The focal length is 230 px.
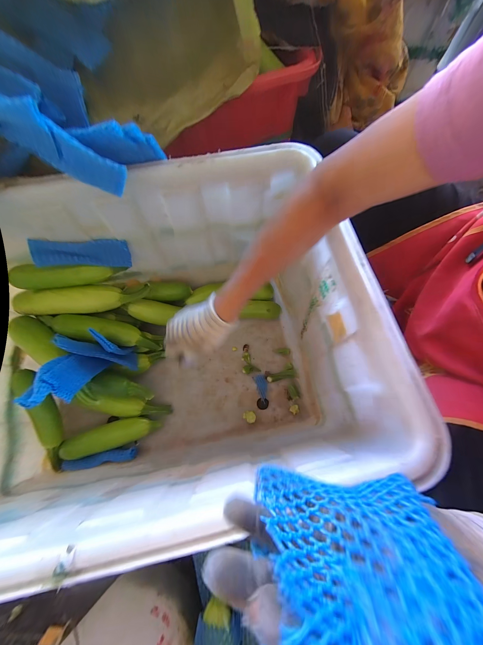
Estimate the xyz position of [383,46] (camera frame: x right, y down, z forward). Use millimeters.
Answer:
(288, -562, 473)

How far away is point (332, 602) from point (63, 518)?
0.314 meters

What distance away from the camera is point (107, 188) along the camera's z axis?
0.350 metres

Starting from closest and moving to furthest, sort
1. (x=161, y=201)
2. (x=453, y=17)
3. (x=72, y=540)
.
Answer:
(x=72, y=540), (x=161, y=201), (x=453, y=17)

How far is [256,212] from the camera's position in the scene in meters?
0.464

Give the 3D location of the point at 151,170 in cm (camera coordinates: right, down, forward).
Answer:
(-14.3, -24.1, 37.0)

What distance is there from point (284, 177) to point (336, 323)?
0.267 meters

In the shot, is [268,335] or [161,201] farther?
[268,335]

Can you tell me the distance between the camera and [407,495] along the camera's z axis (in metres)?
0.150

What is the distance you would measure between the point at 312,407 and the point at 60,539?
17.57 inches

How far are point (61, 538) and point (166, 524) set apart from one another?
103mm

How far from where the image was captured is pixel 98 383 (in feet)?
1.666

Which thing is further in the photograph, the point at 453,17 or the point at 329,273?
the point at 453,17

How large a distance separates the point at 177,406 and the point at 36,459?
0.995 ft

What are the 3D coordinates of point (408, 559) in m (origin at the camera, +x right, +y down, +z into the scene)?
(0.079, 0.112, 0.110)

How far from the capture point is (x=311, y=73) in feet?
1.511

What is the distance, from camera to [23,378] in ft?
1.605

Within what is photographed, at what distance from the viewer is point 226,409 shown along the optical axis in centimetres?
57.4

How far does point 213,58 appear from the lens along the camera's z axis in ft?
1.433

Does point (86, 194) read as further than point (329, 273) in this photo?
Yes

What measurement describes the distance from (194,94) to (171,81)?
102mm

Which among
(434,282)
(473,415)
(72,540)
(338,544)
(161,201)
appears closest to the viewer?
(338,544)

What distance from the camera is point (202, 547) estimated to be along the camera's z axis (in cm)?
20.4
